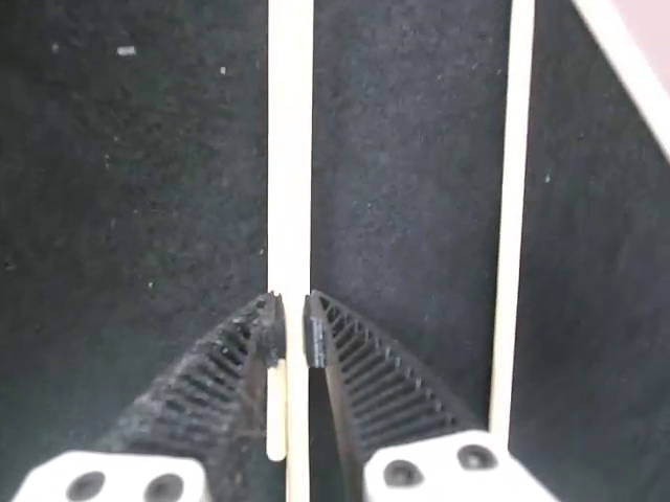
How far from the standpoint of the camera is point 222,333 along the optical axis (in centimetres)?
10.6

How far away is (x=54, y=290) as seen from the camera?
12.3cm

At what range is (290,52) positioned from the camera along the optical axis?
0.414ft

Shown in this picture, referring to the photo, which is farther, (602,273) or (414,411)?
(602,273)

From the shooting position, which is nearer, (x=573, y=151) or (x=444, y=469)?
(x=444, y=469)

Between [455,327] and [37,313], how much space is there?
11.4 centimetres

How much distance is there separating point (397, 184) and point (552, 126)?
0.160ft

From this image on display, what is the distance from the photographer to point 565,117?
0.453ft

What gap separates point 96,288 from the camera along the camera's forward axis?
12.5 centimetres

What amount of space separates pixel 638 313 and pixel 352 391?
0.105 meters

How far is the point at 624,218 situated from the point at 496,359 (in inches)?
2.26

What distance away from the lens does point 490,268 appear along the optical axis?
0.139m

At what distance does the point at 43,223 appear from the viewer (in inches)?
4.79

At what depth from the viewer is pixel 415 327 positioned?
13.8 cm

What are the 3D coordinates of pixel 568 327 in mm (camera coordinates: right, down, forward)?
(72, 25, 144)

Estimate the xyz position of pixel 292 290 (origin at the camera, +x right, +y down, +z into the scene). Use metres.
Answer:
(-0.010, 0.013, 0.131)

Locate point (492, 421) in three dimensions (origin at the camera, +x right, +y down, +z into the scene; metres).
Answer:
(0.049, 0.054, 0.144)

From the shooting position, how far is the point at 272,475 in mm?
134

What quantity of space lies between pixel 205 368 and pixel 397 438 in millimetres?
39

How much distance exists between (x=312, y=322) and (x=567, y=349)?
0.083 meters
